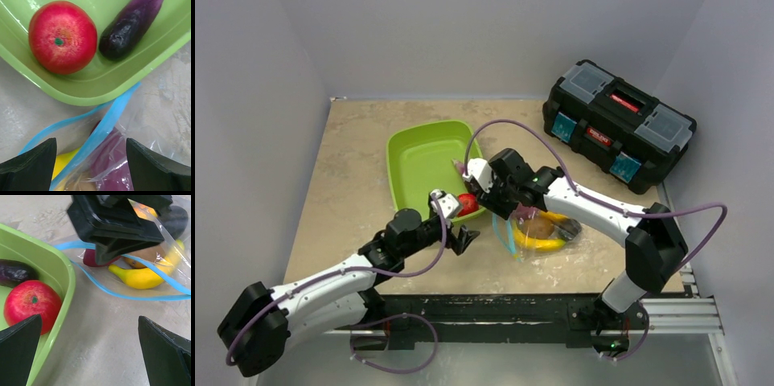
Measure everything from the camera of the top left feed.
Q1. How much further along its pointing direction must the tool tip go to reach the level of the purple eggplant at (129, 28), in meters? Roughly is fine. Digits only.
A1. 0.12

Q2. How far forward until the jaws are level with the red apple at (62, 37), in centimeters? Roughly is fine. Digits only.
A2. 8

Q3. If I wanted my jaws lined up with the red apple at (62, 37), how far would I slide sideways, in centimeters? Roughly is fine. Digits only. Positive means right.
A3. -3

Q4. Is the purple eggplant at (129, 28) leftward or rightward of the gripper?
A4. right

